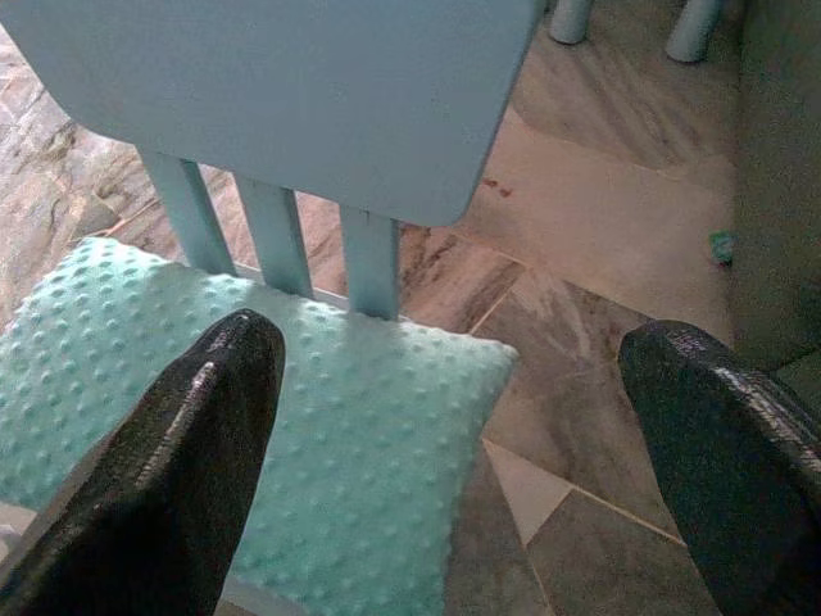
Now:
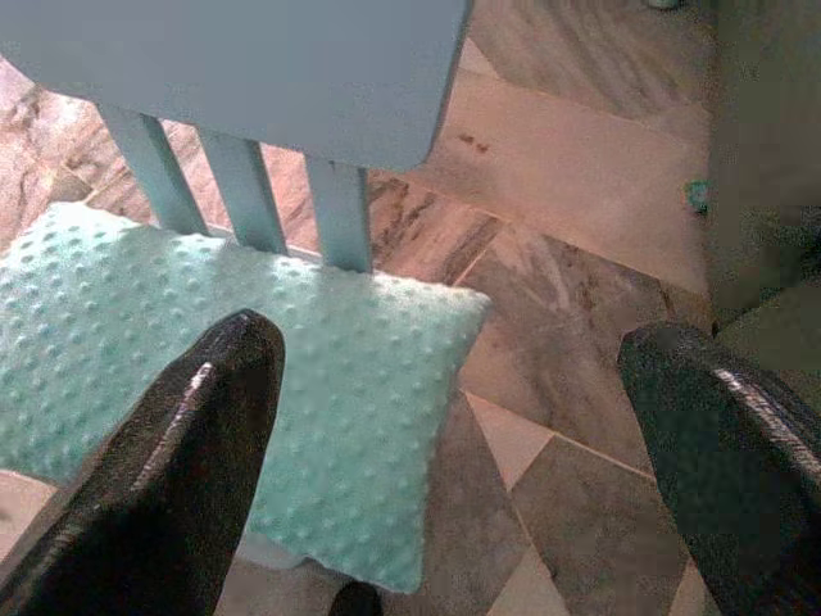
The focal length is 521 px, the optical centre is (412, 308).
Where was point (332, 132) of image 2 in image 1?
[370, 185]
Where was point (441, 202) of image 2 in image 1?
[463, 244]
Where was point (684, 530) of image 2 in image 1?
on the gripper
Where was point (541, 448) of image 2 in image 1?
[560, 502]
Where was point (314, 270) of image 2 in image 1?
[341, 316]
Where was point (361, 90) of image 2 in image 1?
[402, 147]
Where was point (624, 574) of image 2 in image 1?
out of view
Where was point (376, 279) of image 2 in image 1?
[402, 327]
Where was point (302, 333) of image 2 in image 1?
[327, 381]
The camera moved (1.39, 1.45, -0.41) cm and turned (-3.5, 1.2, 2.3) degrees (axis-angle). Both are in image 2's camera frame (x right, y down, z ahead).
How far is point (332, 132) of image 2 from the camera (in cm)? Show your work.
Match in image 1: (370, 185)
Lens distortion: small
Without the rotation = (370, 185) rotated by (3.5, -1.2, -2.3) degrees = (353, 153)
Disparity in x = 353 − 332 = 21 px
Pixels from centre = 353 − 412 = -59 px
Depth = (focal length × move right − pixels from centre × move ahead) ÷ disparity = (521 × 1.39 − (-59) × (-0.41)) ÷ 21 = (724.19 − 24.19) ÷ 21 = 700 ÷ 21 = 33.3 cm
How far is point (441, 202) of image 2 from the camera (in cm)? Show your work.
Match in image 1: (463, 244)
Lens distortion: small
Without the rotation = (463, 244) rotated by (3.5, -1.2, -2.3) degrees = (449, 210)
Disparity in x = 449 − 441 = 8 px, too small to triangulate
Depth ≈ 92.7 cm
